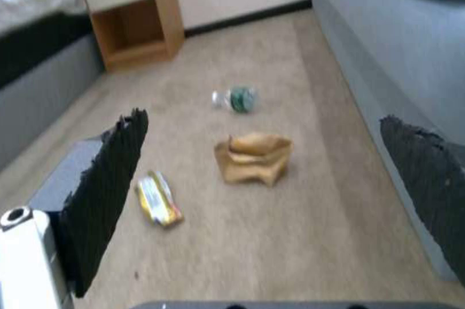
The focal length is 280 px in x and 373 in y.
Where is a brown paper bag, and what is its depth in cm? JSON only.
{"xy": [257, 155], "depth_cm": 67.4}
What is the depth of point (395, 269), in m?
0.451
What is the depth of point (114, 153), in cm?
8.6
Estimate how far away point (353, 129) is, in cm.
74.3
